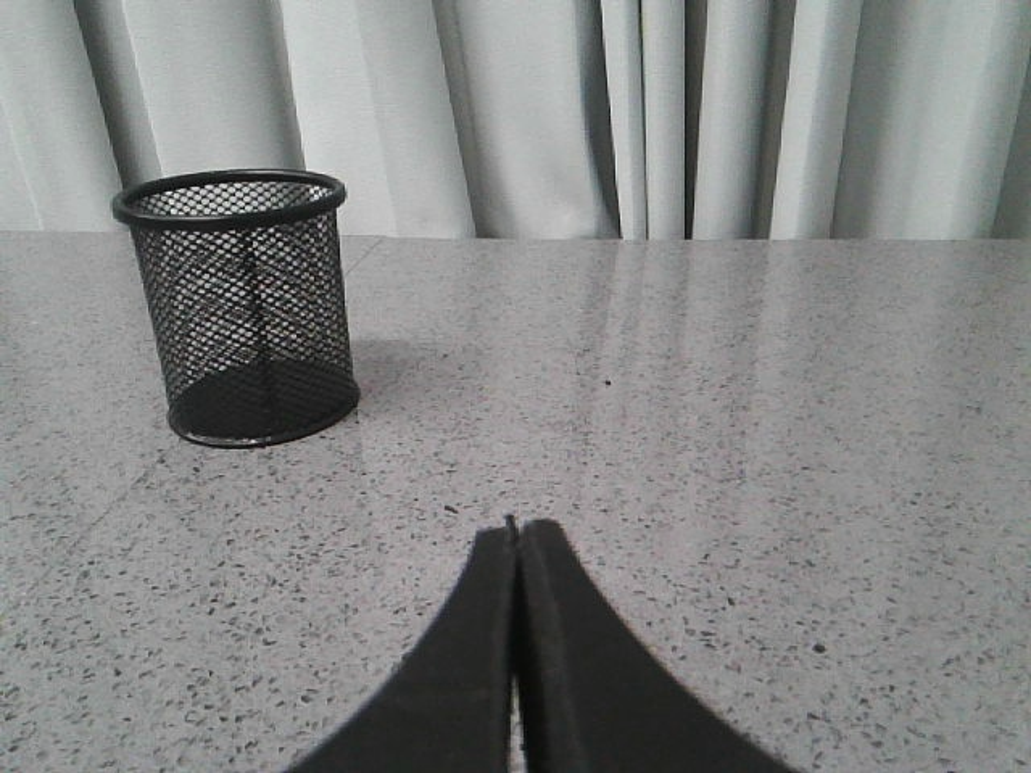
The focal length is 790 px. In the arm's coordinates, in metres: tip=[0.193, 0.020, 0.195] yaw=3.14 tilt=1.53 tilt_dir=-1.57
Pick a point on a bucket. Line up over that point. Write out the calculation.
Bucket: at (244, 306)
Spot straight below the gripper: below the picture
Offset right in the picture ≈ -0.103 m
Offset up in the picture ≈ 0.193 m
Picture right, in the arm's axes = (cos(yaw), sin(yaw)) = (cos(3.14), sin(3.14)) = (-1.000, 0.002)
Picture up, in the arm's axes = (-sin(yaw), cos(yaw)) = (-0.002, -1.000)
Move = offset right × picture right + offset up × picture up = -0.103 × (-1.000, 0.002) + 0.193 × (-0.002, -1.000) = (0.103, -0.193) m
New position = tip + move = (0.193, 0.020) + (0.103, -0.193) = (0.296, -0.173) m
Length of the move = √(0.103² + (-0.193)²) = 0.219 m
Lined up before the move (within 0.02 m)? 0.219 ≥ 0.02, so no
